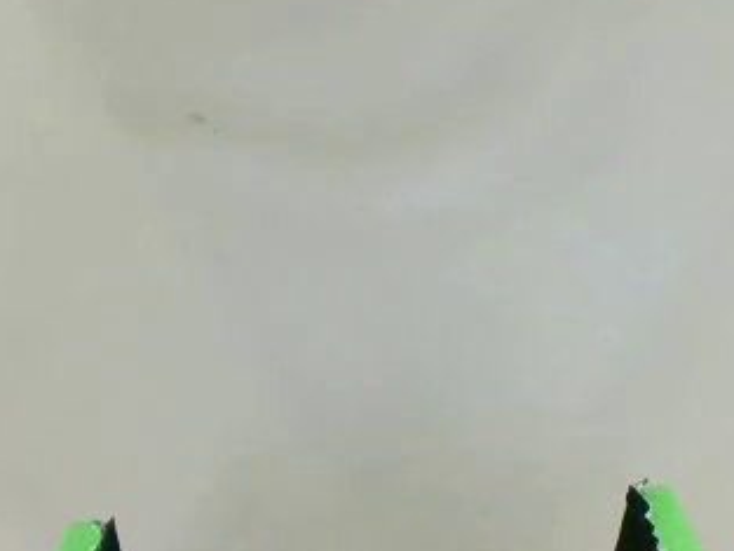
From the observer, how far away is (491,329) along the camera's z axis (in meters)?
0.389

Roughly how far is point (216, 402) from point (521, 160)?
184 millimetres

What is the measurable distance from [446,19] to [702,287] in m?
0.177

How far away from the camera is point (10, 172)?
16.22 inches

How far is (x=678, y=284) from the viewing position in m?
0.384

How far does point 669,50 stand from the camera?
392 mm

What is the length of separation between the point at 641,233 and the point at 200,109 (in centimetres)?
22.0

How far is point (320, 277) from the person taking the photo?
396mm

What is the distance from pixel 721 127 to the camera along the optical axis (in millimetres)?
388

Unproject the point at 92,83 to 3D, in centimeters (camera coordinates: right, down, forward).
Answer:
(-13.9, -9.9, 41.2)

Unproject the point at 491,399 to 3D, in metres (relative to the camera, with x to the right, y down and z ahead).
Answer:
(0.058, 0.057, 0.386)

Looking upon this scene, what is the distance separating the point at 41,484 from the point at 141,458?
0.189 feet

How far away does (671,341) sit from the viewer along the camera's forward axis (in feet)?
1.254

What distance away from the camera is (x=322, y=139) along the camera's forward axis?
1.316 feet

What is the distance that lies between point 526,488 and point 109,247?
0.232m

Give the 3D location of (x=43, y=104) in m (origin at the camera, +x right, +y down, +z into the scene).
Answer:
(-0.167, -0.090, 0.413)

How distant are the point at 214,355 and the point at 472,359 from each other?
12.1 cm

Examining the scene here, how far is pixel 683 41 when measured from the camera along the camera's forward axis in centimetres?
39.2
